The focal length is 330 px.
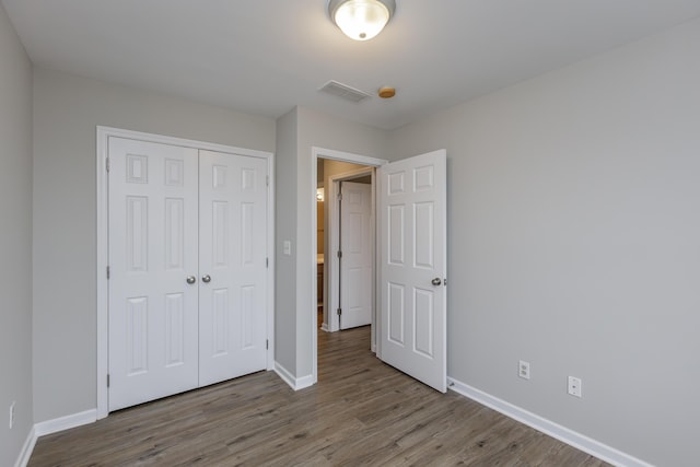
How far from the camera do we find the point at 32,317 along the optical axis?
2.09 meters

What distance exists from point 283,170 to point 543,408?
107 inches

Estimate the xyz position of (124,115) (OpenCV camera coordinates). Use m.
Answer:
(-1.66, -0.87, 2.42)

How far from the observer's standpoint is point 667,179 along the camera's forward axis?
1738 millimetres

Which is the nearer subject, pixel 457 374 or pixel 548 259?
pixel 548 259

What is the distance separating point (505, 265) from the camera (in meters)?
2.45

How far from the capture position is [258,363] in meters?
3.08

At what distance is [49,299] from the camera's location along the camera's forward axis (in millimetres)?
2154

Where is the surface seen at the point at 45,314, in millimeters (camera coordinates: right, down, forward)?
(-1980, 526, 2143)

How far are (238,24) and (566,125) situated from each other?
2052 millimetres

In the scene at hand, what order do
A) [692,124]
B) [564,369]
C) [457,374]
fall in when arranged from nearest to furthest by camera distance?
1. [692,124]
2. [564,369]
3. [457,374]

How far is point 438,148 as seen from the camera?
2.96 meters

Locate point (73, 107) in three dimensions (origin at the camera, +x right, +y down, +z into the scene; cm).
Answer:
(-188, -86, 224)

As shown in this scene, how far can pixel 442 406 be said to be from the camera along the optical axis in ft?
8.28

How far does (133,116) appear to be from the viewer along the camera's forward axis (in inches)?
96.8

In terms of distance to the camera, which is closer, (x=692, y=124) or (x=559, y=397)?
(x=692, y=124)

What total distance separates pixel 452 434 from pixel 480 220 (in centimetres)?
154

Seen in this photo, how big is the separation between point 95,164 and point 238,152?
104cm

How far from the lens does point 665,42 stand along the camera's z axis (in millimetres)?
1744

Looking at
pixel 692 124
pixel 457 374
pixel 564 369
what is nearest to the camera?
pixel 692 124

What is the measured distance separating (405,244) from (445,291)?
57cm

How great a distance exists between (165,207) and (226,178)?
1.79ft

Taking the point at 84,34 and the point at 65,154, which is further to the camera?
the point at 65,154
